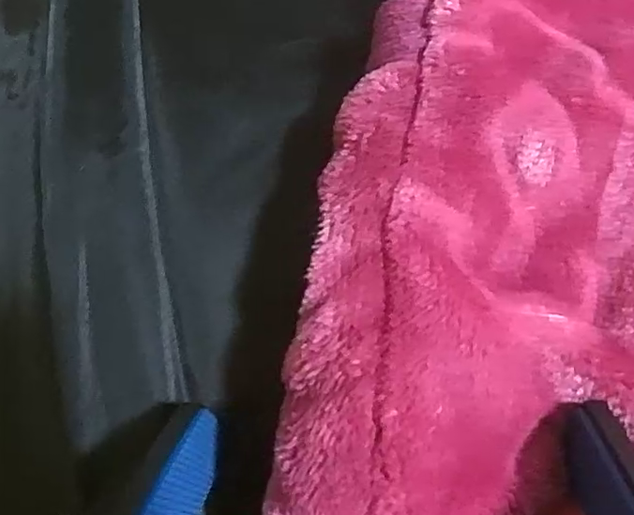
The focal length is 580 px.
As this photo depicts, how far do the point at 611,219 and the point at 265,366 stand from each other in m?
0.08

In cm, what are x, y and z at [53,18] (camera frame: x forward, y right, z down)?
(15.7, -8.4, -7.3)

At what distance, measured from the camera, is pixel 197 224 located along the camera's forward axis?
13.4 cm

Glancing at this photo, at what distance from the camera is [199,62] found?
0.483ft

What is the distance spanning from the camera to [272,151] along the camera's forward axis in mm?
138

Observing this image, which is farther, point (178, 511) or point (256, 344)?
point (256, 344)

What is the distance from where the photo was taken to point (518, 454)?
0.10 metres

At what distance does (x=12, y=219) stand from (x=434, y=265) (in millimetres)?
108

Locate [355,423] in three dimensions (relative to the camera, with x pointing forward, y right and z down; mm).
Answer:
(97, 6, 28)

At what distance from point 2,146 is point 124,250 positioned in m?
0.05

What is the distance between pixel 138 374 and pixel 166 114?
2.55 inches

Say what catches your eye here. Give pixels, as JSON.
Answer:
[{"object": "black-covered table", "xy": [27, 91]}]

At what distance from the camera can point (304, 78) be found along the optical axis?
14.4 centimetres

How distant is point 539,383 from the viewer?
10.1 centimetres

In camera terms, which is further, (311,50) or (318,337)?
(311,50)

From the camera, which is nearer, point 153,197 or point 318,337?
point 318,337

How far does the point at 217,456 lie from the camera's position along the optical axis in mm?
118

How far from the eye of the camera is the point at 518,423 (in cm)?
9.9
